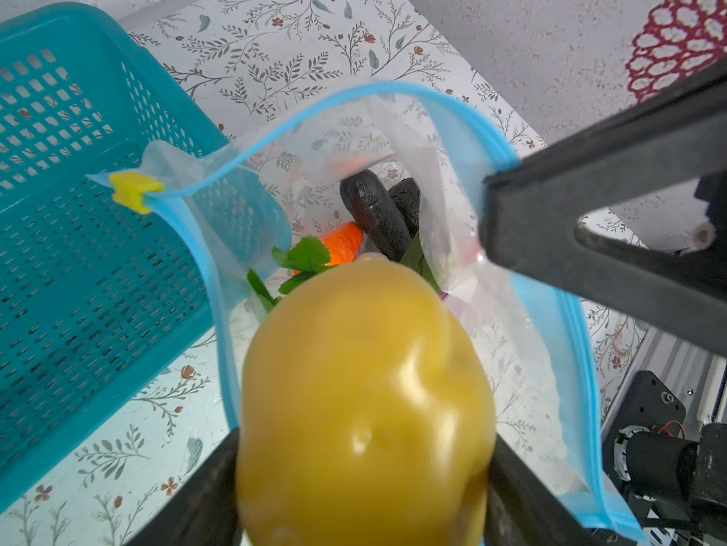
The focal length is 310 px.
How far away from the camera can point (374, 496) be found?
0.200ft

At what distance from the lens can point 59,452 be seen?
0.18m

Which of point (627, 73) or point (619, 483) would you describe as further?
point (627, 73)

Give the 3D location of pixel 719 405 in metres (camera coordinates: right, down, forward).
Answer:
(0.467, 0.161, 0.402)

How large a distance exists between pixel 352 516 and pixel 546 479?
15.09 inches

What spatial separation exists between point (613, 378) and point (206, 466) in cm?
48.0

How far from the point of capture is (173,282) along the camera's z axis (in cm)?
30.2

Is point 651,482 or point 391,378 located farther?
point 651,482

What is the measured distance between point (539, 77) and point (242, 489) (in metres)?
0.59

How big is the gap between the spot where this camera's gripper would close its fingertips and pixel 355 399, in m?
0.04

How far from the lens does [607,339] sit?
0.40m

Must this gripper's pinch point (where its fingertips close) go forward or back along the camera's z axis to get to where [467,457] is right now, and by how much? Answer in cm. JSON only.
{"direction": "back", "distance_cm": 2.6}

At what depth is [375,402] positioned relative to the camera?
0.06m

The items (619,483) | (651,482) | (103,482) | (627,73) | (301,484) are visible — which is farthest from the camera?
(627,73)

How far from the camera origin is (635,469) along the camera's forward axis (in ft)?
1.07

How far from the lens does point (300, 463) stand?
0.06 m

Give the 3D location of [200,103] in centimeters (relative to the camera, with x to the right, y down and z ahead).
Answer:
(-19.1, -18.6, 35.5)

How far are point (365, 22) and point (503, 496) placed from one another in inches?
21.12

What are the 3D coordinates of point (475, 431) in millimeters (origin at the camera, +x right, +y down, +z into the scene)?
(26, 34, 71)

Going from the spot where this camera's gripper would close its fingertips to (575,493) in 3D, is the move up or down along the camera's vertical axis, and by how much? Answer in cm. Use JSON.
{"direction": "down", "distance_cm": 5.0}

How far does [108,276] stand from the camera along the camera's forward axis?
0.951 ft

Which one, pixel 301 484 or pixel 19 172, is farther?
pixel 19 172

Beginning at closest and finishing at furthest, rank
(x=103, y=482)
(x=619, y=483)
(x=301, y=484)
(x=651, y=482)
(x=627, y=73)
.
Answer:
(x=301, y=484) < (x=103, y=482) < (x=651, y=482) < (x=619, y=483) < (x=627, y=73)

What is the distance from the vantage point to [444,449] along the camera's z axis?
0.07 metres

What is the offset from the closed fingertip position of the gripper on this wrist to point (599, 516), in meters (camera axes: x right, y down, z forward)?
(0.106, 0.050, 0.041)

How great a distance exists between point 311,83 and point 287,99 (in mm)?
41

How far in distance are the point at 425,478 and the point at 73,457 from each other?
1.106ft
